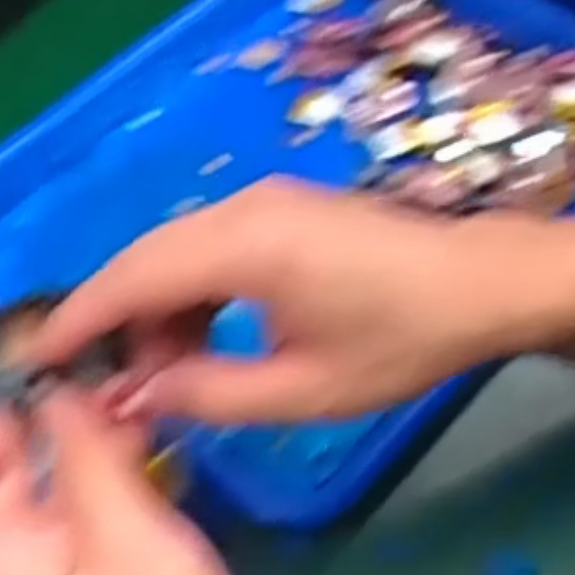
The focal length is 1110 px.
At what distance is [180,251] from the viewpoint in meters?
0.334

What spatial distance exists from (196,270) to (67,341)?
48mm

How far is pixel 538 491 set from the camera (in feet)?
1.627

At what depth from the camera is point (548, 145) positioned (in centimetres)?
56.2

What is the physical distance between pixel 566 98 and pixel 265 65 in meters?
0.159

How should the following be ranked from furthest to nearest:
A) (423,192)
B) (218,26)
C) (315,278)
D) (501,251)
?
(218,26) > (423,192) > (501,251) > (315,278)

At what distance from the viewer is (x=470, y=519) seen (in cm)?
49.3

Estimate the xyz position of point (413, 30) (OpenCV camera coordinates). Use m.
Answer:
(0.067, -0.139, 0.619)

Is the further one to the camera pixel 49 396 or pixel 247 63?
pixel 247 63

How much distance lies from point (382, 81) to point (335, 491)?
9.94 inches

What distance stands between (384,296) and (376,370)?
24 mm

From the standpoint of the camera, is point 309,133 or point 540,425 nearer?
point 540,425

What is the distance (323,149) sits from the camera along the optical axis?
1.906 feet

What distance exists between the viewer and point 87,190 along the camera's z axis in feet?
1.828

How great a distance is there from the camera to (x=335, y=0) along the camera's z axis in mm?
647

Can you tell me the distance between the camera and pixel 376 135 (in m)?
0.581

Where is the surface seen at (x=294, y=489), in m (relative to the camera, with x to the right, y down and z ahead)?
(0.003, 0.080, 0.438)

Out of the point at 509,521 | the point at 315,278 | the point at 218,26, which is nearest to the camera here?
the point at 315,278

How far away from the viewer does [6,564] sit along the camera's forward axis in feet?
1.052

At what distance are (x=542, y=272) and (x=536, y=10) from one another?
0.289 metres

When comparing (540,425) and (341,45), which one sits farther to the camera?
(341,45)

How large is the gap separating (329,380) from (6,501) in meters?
0.109

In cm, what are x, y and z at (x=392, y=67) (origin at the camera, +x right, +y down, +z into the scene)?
(5.5, -11.7, 60.6)
